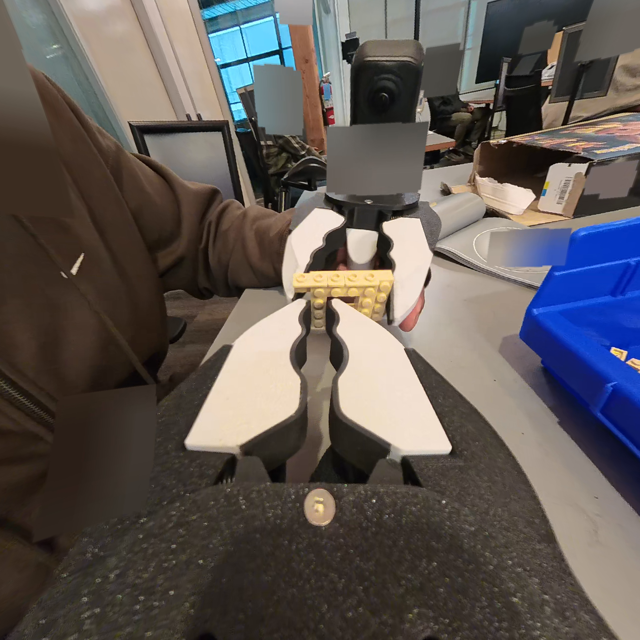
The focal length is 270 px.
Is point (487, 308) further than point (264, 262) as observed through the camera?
No

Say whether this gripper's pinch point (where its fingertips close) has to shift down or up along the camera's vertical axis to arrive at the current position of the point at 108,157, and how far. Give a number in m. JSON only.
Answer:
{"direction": "up", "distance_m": 0.164}

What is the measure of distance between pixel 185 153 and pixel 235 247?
0.590 meters

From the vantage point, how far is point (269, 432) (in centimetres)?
6.7

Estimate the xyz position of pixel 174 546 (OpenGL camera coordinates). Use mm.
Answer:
(-24, -37, -45)

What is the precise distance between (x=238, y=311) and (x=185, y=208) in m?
0.155

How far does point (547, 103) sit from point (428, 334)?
2244 mm

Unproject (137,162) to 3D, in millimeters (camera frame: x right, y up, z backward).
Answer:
(-214, 185, -315)

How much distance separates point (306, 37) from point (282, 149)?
1077 mm

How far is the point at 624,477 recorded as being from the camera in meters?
0.145

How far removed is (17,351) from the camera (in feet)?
0.645

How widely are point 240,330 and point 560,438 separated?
289 mm

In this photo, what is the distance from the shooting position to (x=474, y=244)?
0.347 metres

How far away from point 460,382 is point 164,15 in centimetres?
411.7

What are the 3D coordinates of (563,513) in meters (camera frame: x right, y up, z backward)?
(0.125, -0.099, -0.138)

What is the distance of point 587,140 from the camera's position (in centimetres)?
40.7

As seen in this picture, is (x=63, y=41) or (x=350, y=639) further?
(x=63, y=41)

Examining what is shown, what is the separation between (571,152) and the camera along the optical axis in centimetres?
38.0

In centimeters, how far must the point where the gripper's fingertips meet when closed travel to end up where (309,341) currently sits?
13.4

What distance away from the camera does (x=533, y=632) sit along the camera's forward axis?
0.123 ft

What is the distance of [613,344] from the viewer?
20.1 cm

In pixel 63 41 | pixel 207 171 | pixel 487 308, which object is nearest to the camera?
pixel 487 308

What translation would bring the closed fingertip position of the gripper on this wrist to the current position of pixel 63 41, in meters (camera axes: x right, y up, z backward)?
(-1.601, 1.729, -1.533)

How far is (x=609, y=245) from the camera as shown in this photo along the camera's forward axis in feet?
0.524

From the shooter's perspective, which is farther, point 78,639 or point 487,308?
point 487,308

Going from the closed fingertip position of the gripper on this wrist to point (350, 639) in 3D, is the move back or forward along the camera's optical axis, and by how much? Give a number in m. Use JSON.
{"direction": "back", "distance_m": 0.108}

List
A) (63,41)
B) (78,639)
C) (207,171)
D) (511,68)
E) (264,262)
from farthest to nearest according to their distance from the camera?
(511,68) > (63,41) > (207,171) > (264,262) > (78,639)
